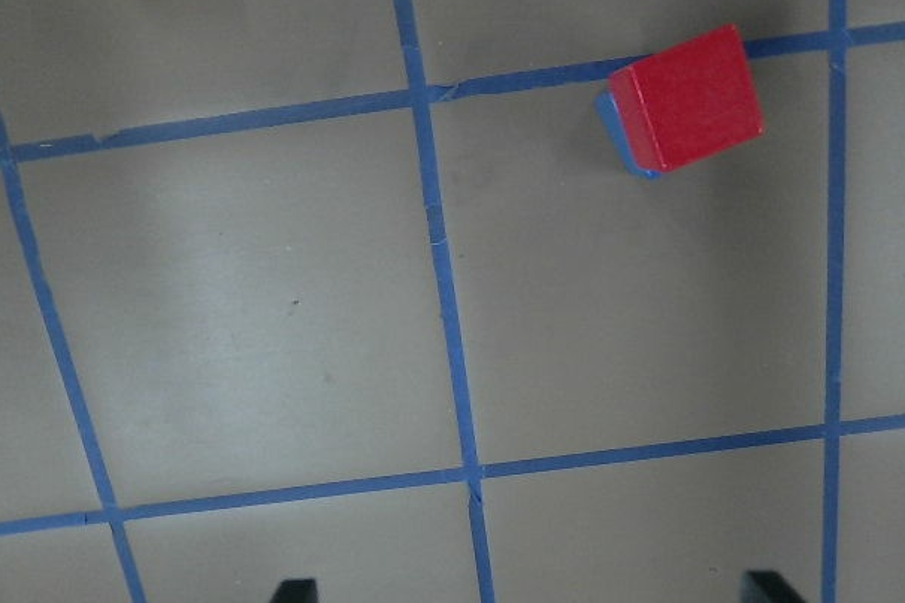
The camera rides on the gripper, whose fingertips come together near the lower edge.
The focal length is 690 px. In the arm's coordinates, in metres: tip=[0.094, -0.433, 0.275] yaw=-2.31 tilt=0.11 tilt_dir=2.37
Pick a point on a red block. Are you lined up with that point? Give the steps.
Red block: pixel (687, 105)
Going straight down, the gripper lands at: (494, 335)
Gap right in the picture ≈ 0.085 m
Gap up in the picture ≈ 0.125 m
Picture right, in the arm's axes = (cos(yaw), sin(yaw)) = (cos(-2.31), sin(-2.31)) = (-0.674, -0.739)
Picture up, in the arm's axes = (-sin(yaw), cos(yaw)) = (0.739, -0.674)
Move = gap right × picture right + gap up × picture up = 0.085 × (-0.674, -0.739) + 0.125 × (0.739, -0.674) = (0.035, -0.147) m
Target = tip + move = (0.094, -0.433) + (0.035, -0.147) = (0.129, -0.580) m
Length of the move = √(0.035² + (-0.147)²) = 0.151 m
Lined up (within 0.02 m)? 0.151 ≥ 0.02, so no
